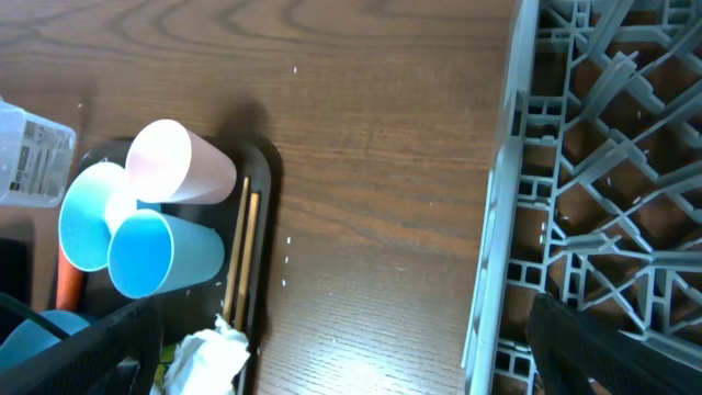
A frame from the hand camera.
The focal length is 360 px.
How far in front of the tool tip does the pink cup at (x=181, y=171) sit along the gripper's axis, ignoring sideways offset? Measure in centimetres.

21.9 centimetres in the pointing direction.

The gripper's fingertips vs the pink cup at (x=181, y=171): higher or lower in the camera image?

In the camera image, the gripper's fingertips appear lower than the pink cup at (x=181, y=171).

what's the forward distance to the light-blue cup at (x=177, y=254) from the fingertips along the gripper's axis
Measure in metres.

Around 0.182 metres to go.

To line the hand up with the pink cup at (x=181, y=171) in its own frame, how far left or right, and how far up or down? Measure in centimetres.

Move the gripper 14.7 centimetres left and 3.9 centimetres down.

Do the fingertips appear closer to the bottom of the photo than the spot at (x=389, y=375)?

No.

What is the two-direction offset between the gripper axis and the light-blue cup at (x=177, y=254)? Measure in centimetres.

Go 14.7 centimetres left and 10.0 centimetres down.

